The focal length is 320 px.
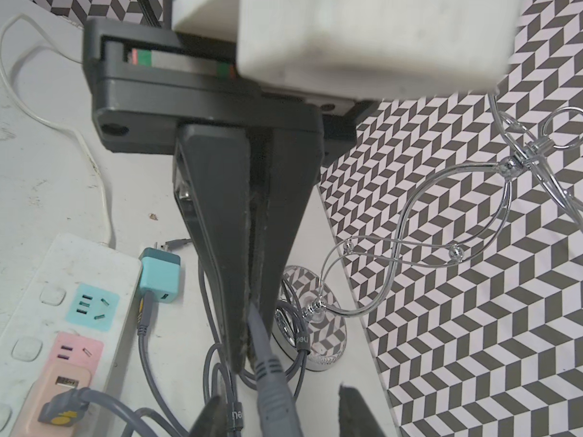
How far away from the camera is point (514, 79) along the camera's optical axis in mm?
522

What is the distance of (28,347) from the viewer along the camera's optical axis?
21.8cm

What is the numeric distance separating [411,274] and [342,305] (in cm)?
12.9

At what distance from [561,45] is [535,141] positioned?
0.468 feet

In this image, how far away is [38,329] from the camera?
23.2 centimetres

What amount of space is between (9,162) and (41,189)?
0.128 feet

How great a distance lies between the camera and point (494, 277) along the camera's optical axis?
1.508ft

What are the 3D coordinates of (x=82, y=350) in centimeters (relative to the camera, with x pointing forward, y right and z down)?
(24.5, -16.9, 10.0)

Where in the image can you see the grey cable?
(257, 334)

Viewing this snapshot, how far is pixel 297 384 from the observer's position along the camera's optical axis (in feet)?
1.294

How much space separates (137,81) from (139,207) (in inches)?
14.05

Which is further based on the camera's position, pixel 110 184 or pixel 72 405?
pixel 110 184

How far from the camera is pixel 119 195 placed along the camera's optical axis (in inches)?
15.39

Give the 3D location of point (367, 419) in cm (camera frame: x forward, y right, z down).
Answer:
(7.9, 1.7, 4.4)

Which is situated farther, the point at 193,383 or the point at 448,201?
the point at 448,201

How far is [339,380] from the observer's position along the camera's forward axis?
1.666 ft

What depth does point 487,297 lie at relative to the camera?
459mm
